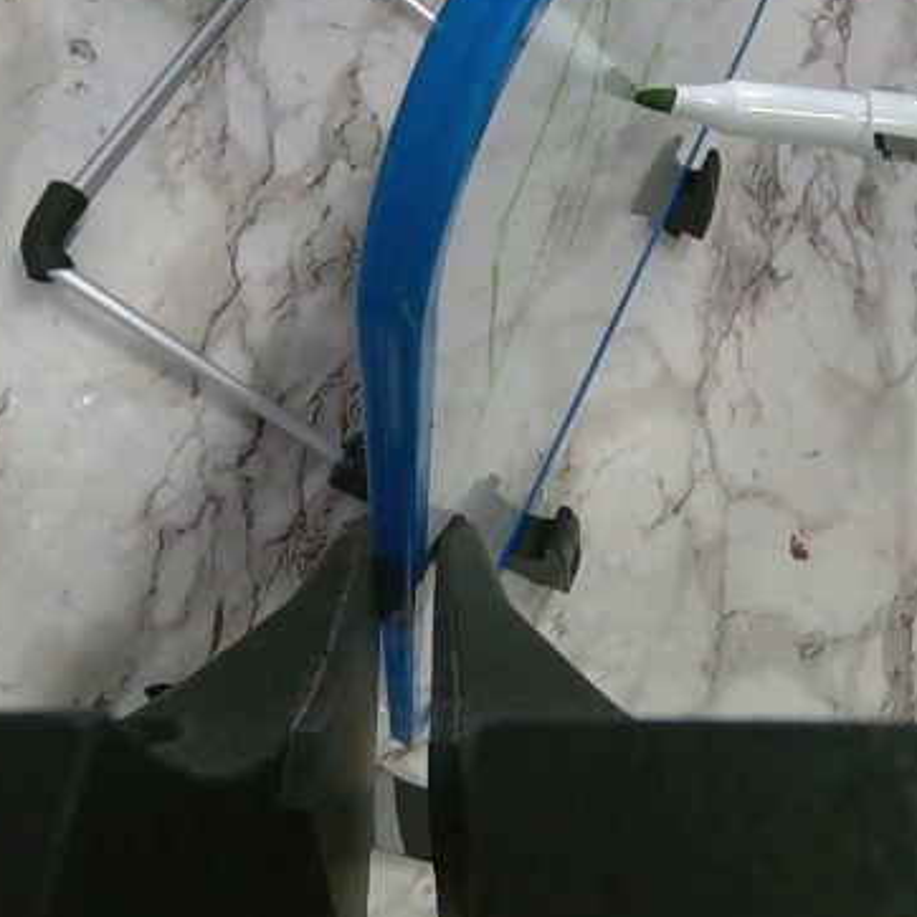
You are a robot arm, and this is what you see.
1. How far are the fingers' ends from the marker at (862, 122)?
91mm
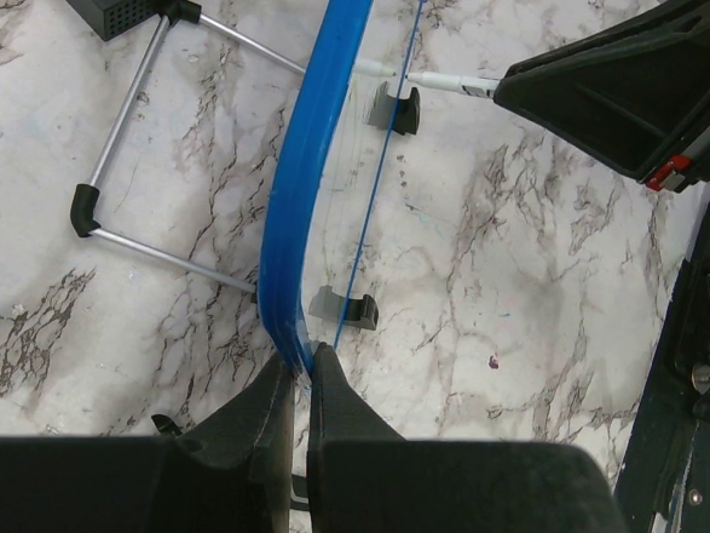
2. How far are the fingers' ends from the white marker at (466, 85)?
183mm
